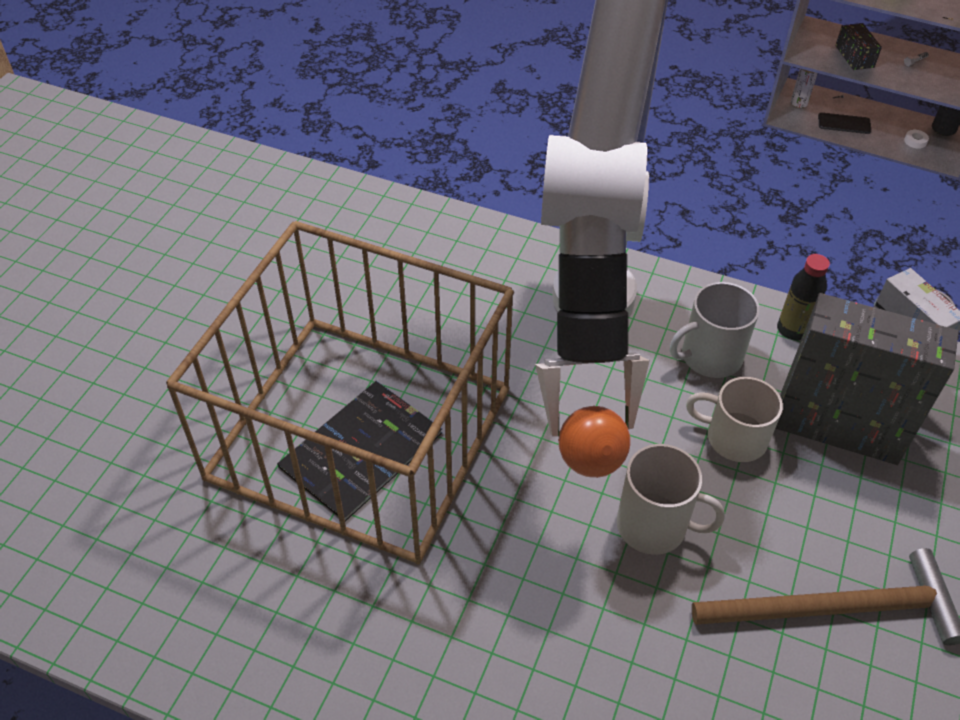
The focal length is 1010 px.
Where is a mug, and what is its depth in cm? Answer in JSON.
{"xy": [713, 341], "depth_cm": 134.7}
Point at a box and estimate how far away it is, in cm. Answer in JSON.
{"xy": [865, 378], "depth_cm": 121.8}
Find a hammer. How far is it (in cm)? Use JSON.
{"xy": [848, 602], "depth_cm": 116.2}
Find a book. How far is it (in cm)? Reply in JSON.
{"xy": [367, 430], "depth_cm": 132.7}
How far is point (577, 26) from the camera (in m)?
3.40
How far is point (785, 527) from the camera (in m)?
1.25
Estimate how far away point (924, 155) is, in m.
2.97
